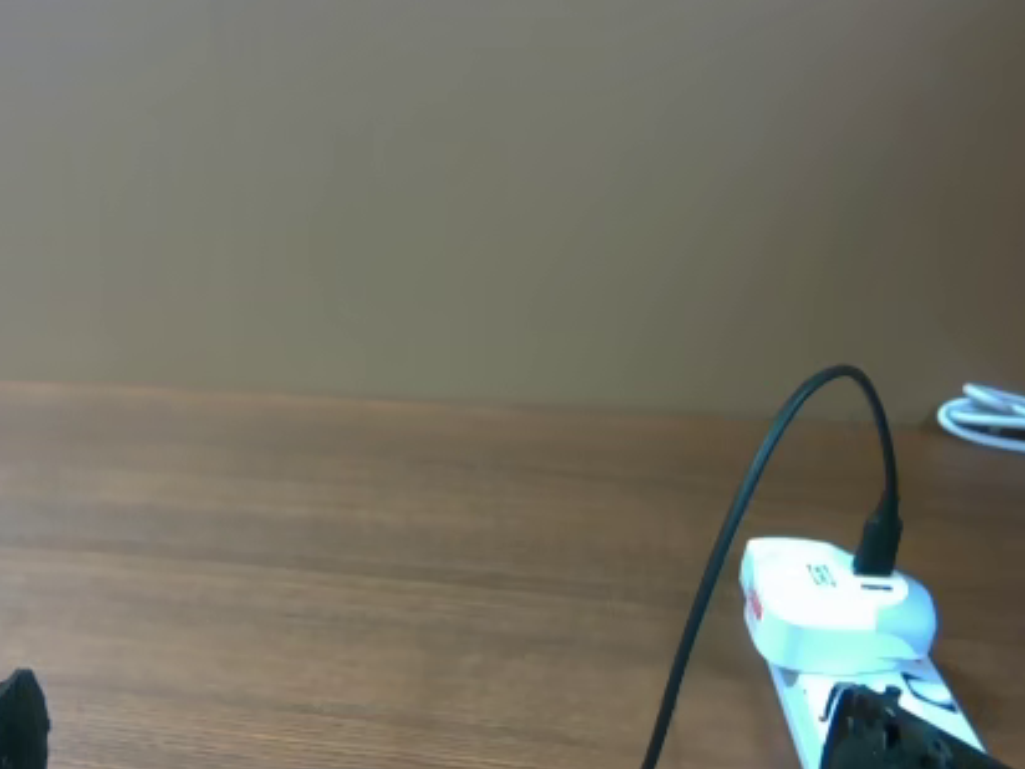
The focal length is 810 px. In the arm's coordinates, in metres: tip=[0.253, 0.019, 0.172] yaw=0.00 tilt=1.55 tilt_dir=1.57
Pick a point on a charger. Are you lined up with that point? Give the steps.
Charger: at (837, 610)
Where the gripper would land if it went straight down: below the image
Gap right in the image: about 0.164 m
Gap up in the image: about 0.197 m
Image right, in the arm's axes = (cos(yaw), sin(yaw)) = (cos(0.00), sin(0.00)) = (1.000, 0.000)
Image up, in the arm's axes = (-sin(yaw), cos(yaw)) = (0.000, 1.000)
Move = gap right * image right + gap up * image up = 0.164 * (1.000, 0.000) + 0.197 * (0.000, 1.000) = (0.164, 0.197) m
Goal = tip + move = (0.253, 0.019) + (0.164, 0.197) = (0.417, 0.216) m
Distance to move = sqrt(0.164^2 + 0.197^2) = 0.256 m
Lined up (within 0.02 m)? 0.256 >= 0.02, so no
